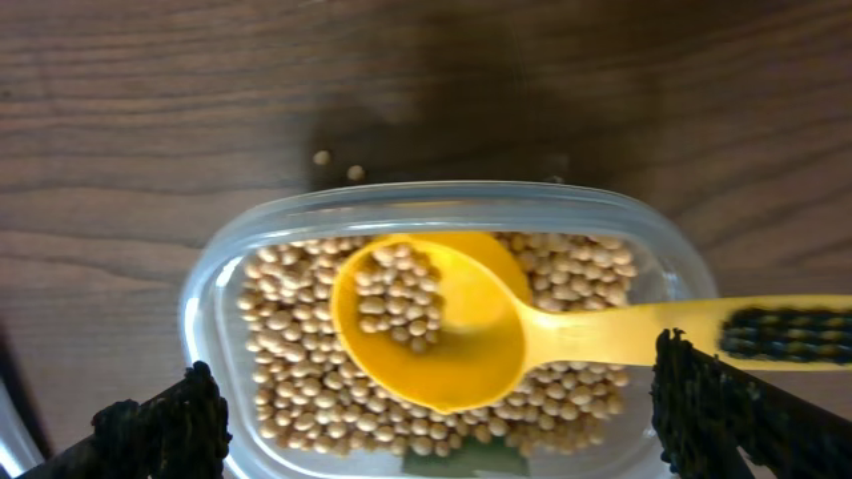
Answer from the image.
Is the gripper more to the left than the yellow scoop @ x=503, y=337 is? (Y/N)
Y
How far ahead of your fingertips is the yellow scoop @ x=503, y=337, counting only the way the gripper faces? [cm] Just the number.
4.6
